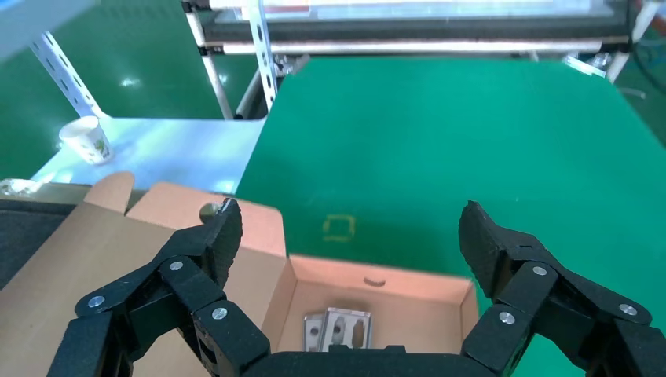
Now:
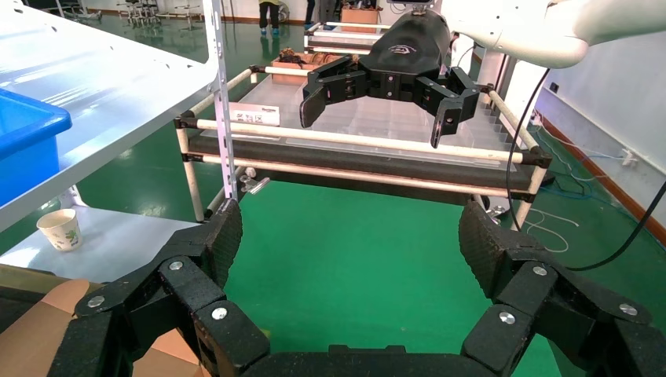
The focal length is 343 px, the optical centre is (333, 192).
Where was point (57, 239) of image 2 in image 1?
[87, 151]
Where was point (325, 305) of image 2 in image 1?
[414, 182]
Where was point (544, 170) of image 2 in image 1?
[656, 5]
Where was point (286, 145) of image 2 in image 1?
[319, 21]
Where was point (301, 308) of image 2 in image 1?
[387, 187]
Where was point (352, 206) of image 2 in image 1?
[418, 73]
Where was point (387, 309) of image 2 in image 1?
[491, 179]
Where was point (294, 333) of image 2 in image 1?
[385, 215]
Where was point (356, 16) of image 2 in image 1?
out of view
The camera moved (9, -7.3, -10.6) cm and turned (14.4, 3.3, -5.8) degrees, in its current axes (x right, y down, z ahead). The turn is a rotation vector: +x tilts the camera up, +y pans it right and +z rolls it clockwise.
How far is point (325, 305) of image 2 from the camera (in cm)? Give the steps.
Match in image 1: (414, 182)
Lens distortion: small
With the camera's turn undone = (414, 182) rotated by (-14.4, -3.3, 5.8) degrees = (391, 276)
Disparity in x = 391 - 325 = 66 px
Pixels from centre = 391 - 333 = 58 px
Depth = (focal length * move right - pixels from centre * move ahead) / disparity = (343 * 9 - 58 * (-10.6)) / 66 = (3087 - (-614.8)) / 66 = 3701.8 / 66 = 56.1 cm
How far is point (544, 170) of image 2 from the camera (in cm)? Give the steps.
Match in image 1: (656, 5)
Lens distortion: small
With the camera's turn undone = (656, 5) rotated by (-14.4, -3.3, 5.8) degrees = (607, 138)
Disparity in x = 607 - 544 = 63 px
Pixels from centre = 607 - 333 = 274 px
Depth = (focal length * move right - pixels from centre * move ahead) / disparity = (343 * 9 - 274 * (-10.6)) / 63 = (3087 - (-2904.4)) / 63 = 5991.4 / 63 = 95.1 cm
